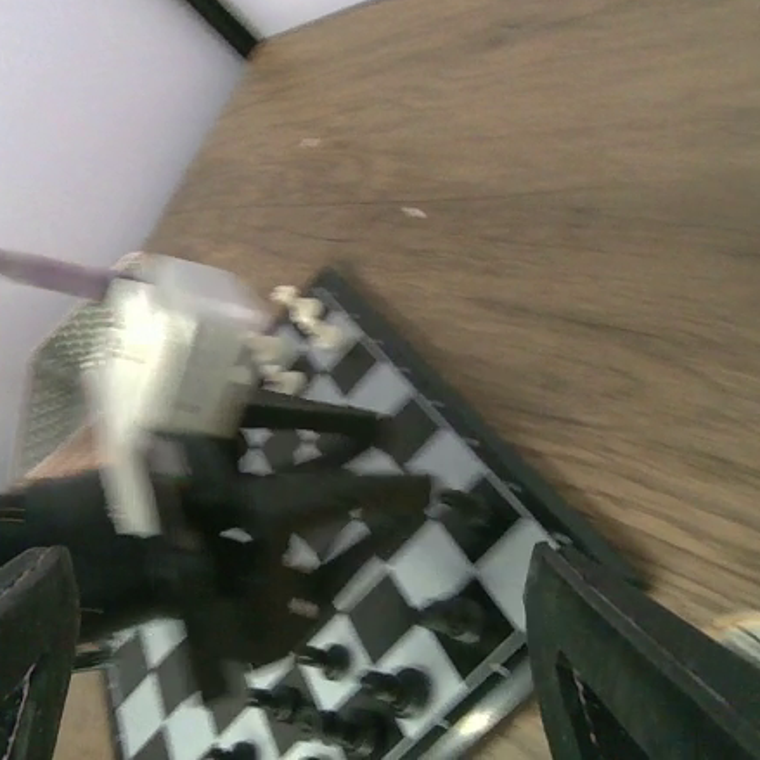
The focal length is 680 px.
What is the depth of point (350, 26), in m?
0.650
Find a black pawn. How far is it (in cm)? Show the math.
Location: (333, 660)
Edge pixels: (298, 662), (350, 662)
Apparent span = 350 - 298 = 52 px
Real span ≈ 2.4 cm
Distance = focal length × real span / apparent span = 680 × 2.4 / 52 = 31.4 cm
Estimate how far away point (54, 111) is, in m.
0.735
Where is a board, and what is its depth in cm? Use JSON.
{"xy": [374, 371], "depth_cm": 37.9}
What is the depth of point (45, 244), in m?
0.749
